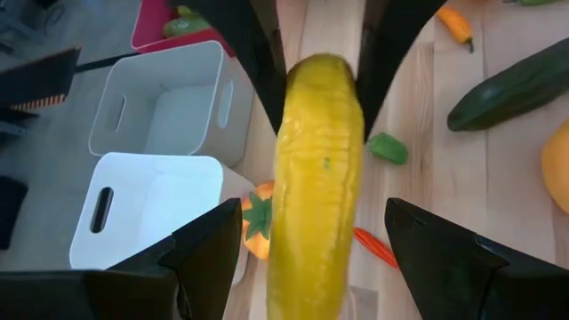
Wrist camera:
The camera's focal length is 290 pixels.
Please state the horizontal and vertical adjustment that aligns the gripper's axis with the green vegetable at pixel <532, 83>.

right 19.1 cm, up 3.7 cm

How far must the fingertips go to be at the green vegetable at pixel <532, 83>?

24.4 cm

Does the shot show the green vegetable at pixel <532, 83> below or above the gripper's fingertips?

above

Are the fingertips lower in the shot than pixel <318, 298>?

no

